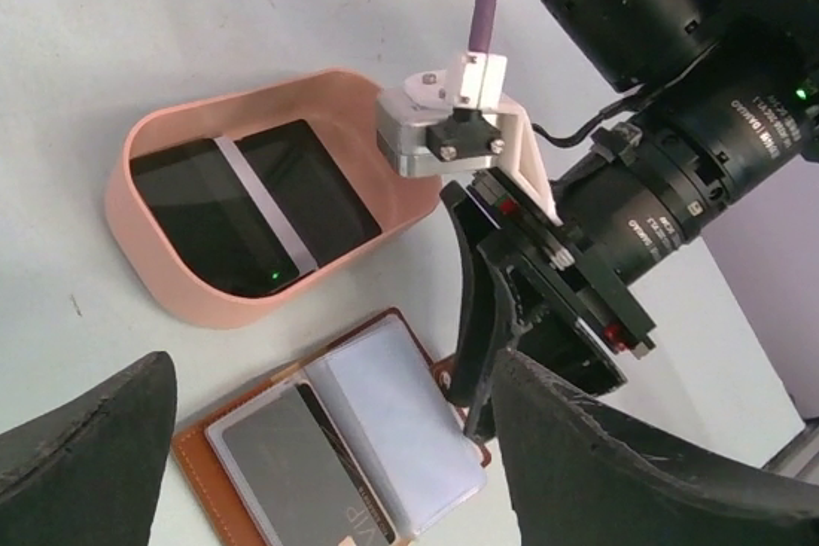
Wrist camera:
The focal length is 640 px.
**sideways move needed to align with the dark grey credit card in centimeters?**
Left by 1.5cm.

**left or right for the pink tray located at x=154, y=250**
Left.

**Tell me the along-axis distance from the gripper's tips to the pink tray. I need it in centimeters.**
Around 10.2cm.

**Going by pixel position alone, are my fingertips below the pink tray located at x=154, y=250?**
Yes.

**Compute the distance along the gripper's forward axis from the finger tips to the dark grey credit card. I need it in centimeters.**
Around 3.1cm.

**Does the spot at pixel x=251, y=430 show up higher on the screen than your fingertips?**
No.

